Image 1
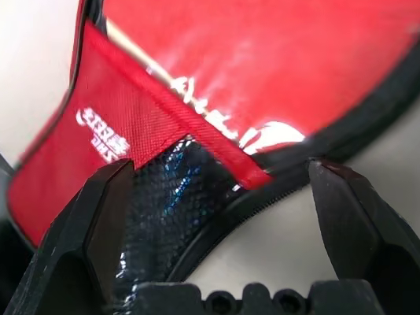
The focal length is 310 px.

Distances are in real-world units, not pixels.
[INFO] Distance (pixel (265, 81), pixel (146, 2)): 8 centimetres
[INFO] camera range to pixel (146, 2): 17 centimetres
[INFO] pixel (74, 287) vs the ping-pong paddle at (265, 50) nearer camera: pixel (74, 287)
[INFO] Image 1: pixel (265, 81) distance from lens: 15 centimetres
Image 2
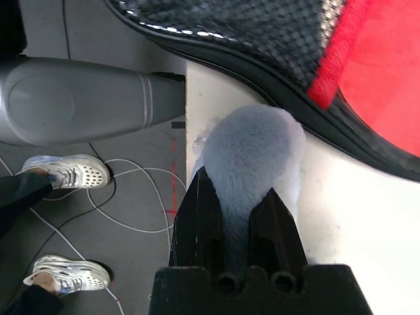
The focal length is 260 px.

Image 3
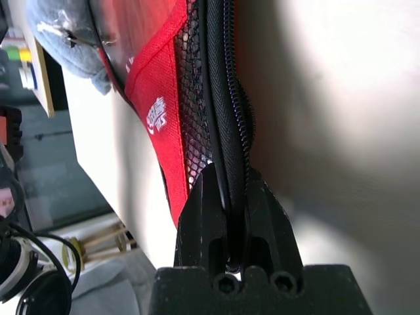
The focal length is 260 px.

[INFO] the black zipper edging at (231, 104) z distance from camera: 9 centimetres
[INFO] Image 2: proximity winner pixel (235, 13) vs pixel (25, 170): pixel (235, 13)
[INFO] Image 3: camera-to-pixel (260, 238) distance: 8 centimetres
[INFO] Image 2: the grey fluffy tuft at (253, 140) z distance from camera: 10 centimetres
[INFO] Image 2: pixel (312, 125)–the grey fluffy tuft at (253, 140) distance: 5 centimetres
